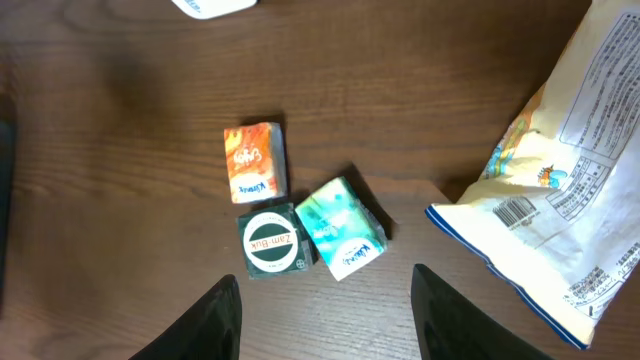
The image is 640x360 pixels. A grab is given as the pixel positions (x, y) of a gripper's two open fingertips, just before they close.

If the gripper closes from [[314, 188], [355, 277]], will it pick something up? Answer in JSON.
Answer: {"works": true}

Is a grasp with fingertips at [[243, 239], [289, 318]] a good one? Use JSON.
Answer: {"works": false, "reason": "slips"}

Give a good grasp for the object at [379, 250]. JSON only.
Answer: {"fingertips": [[296, 195], [341, 281]]}

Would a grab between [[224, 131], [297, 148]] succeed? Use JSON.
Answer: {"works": true}

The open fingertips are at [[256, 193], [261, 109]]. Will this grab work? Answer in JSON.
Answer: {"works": false, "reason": "finger_hits_object"}

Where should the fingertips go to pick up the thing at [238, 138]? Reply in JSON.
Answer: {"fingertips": [[224, 160], [297, 141]]}

